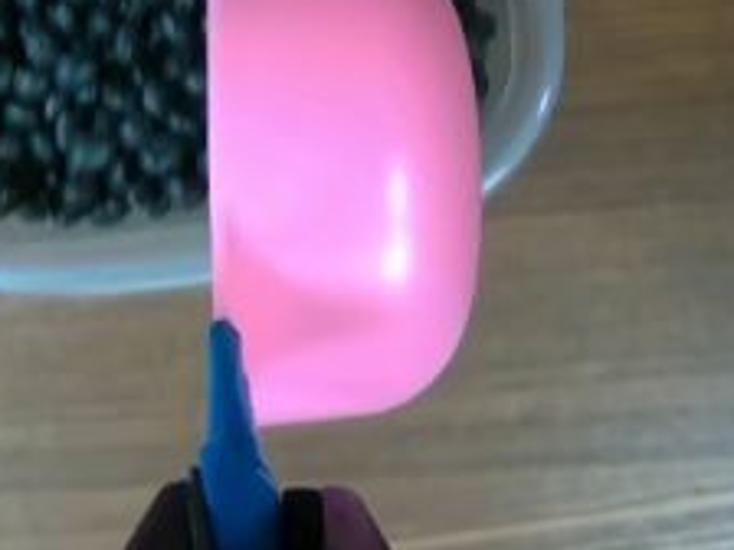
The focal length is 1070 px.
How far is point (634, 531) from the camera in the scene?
330 millimetres

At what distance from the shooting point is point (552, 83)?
0.229 m

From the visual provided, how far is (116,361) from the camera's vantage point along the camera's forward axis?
303 millimetres

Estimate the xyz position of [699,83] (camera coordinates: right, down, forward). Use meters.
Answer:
(0.094, -0.055, 0.306)

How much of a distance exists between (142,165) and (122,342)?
0.077 metres

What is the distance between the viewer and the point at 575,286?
0.314 metres

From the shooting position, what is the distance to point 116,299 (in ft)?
0.983

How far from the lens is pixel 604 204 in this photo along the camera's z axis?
31.0 cm

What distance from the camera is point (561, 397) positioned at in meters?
0.320

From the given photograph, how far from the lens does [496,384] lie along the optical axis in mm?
317

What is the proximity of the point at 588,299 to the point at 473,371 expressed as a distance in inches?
1.53

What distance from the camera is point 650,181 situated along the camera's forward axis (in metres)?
0.310

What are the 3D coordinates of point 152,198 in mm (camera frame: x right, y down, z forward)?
(-50, -18, 242)

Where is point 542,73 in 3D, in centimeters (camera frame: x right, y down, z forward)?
(3.7, -4.3, 22.9)

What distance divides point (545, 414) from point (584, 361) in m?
0.019

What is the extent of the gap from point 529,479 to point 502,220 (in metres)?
0.076

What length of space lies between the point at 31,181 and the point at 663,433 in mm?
195
